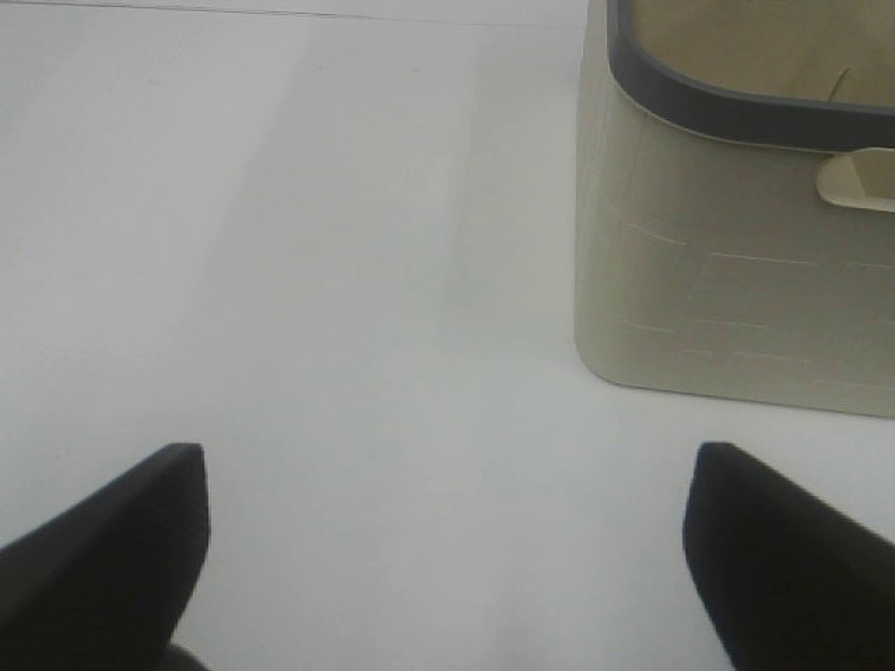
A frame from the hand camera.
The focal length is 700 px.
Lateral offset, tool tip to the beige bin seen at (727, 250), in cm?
right 12.6
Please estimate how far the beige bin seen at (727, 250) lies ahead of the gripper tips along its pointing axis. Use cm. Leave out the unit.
19.1
